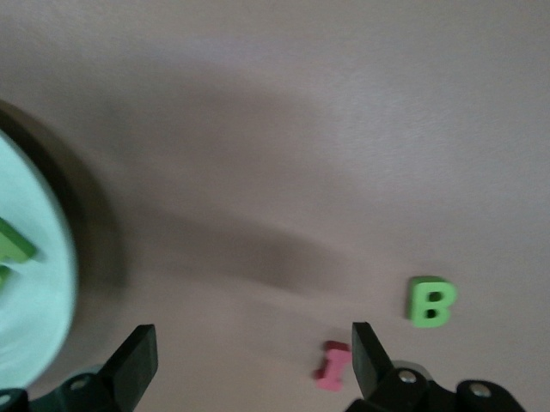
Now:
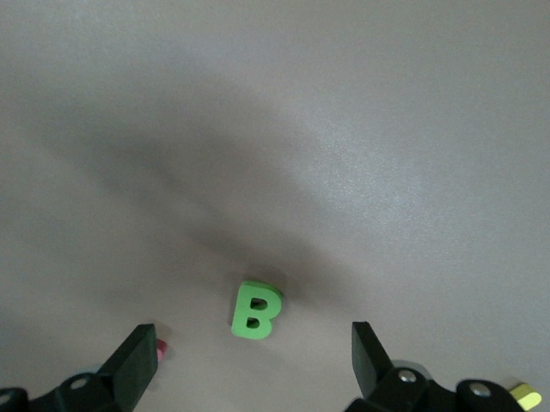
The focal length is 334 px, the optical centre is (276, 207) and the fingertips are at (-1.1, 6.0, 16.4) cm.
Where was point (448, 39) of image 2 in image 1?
out of view
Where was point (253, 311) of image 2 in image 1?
[430, 303]
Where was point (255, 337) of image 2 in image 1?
[434, 325]
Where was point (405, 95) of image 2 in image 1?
out of view
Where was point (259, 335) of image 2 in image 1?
[437, 323]
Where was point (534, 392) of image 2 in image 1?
out of view
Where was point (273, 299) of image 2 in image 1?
[448, 290]
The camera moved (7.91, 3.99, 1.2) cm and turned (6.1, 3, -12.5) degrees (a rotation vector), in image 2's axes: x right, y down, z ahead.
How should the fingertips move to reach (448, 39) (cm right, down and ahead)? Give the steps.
Match in image 1: out of view, so can't triangulate
Depth ≈ 17.0 cm
Right of the camera ≈ 8.8 cm
Down from the camera ≈ -8.7 cm
From the fingertips = (right, down, depth) − fingertips = (8.8, -8.7, 17.0) − (-1.1, 6.0, 16.4) = (9.9, -14.7, 0.6) cm
Between the fingers? no
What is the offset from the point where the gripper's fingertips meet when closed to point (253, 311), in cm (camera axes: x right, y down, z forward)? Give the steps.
Match in image 1: (430, 303)
Lens distortion: small
Corrected for the turn = (430, 303) rotated by (-6.1, -3, 12.5) degrees = (387, 370)
Shift in x = 387 − 253 = 134 px
Pixels from centre = 387 − 276 = 111 px
Depth = (focal length × move right − pixels from centre × move ahead) ÷ shift = (334 × 7.91 − 111 × 1.2) ÷ 134 = (2641.94 − 133.2) ÷ 134 = 2508.74 ÷ 134 = 18.7 cm
Right of the camera = (x − centre x) × depth ÷ focal length = (253 − 276) × 18.7 ÷ 334 = -1.3 cm
Down from the camera = (y − centre y) × depth ÷ focal length = (311 − 207) × 18.7 ÷ 334 = 5.8 cm
From the fingertips = (right, down, depth) − fingertips = (-1.3, 5.8, 18.7) − (-1.1, 6.0, 16.4) = (-0.2, -0.2, 2.3) cm
Between the fingers? no
